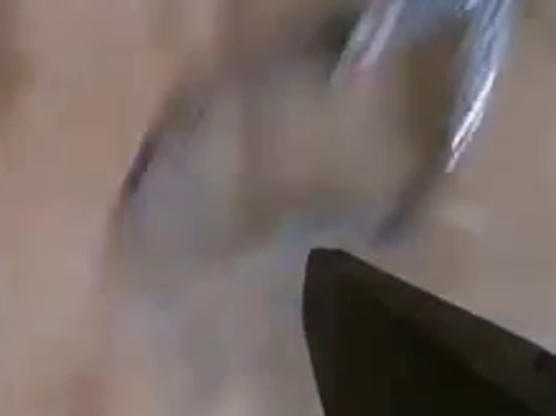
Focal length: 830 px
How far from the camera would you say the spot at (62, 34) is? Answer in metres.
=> ~0.216 metres.
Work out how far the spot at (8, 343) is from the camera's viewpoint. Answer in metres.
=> ~0.230 metres.
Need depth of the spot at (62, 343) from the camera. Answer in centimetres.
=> ~23.3 centimetres.
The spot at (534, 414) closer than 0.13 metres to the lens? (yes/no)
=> Yes.
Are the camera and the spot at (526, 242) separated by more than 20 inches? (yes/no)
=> No.
